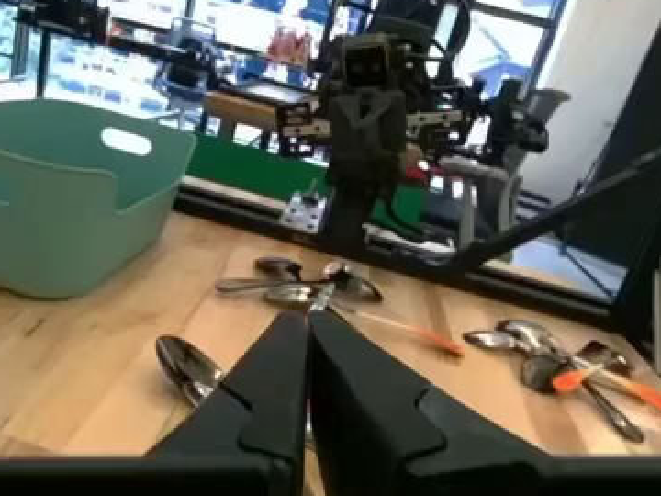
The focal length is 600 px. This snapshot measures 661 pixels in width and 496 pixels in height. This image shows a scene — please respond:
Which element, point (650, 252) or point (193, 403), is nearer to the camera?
point (193, 403)

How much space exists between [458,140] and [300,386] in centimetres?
55.1

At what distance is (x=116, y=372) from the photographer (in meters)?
0.401

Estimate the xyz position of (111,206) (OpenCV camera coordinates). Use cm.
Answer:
(-17.4, -3.3, 45.2)

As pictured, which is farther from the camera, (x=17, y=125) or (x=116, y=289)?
(x=17, y=125)

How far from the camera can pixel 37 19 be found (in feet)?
12.604

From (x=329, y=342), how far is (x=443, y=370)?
47.7 cm

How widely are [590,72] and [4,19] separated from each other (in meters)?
4.528

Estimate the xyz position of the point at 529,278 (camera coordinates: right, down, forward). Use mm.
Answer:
(256, 39, 821)

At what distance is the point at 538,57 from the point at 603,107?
0.599 metres

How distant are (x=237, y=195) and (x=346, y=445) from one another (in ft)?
2.703

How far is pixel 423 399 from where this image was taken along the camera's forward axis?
0.243 ft

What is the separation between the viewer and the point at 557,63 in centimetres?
469.6

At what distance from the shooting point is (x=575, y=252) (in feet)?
15.418

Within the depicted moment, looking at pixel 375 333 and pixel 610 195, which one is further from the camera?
pixel 610 195

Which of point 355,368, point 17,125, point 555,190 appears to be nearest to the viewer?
point 355,368

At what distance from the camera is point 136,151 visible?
663mm

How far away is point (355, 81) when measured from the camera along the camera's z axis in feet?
1.940

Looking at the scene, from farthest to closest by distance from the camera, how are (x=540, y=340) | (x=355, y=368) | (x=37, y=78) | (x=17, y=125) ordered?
(x=37, y=78), (x=540, y=340), (x=17, y=125), (x=355, y=368)

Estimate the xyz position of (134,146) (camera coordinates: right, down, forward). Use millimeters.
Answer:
(-227, -118, 663)

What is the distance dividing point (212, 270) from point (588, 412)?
0.371m

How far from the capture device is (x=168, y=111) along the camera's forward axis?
4489mm

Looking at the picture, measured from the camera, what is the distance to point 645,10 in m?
4.468
